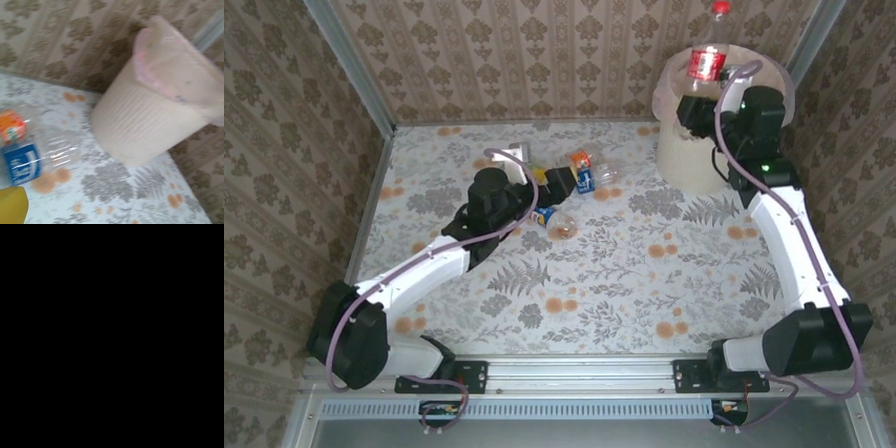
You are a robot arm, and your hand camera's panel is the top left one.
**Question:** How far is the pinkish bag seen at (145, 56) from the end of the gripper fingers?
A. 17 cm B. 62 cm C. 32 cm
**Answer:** C. 32 cm

